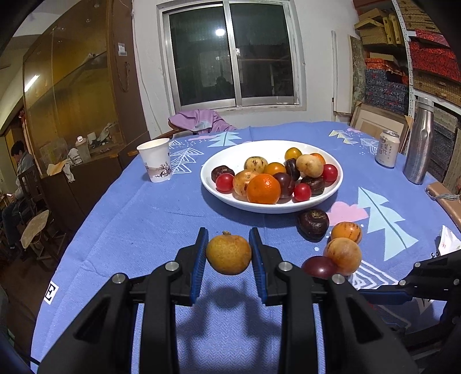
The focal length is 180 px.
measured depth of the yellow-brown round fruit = 9.7cm
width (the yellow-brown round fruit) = 2.8cm
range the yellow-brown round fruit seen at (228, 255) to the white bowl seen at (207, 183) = 19.4cm
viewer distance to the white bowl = 28.3cm
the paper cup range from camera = 34.2cm
